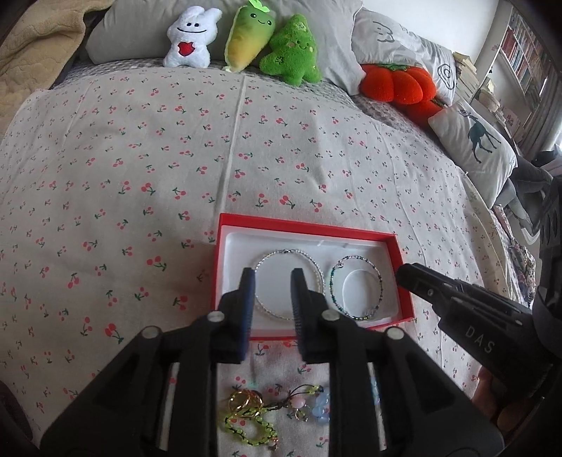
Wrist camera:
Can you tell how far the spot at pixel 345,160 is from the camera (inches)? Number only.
13
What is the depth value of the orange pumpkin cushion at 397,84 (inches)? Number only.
21
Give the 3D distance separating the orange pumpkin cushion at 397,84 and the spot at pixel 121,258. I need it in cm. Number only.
83
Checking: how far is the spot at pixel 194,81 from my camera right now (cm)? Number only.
29
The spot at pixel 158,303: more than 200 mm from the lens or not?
no
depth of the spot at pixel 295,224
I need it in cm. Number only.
18
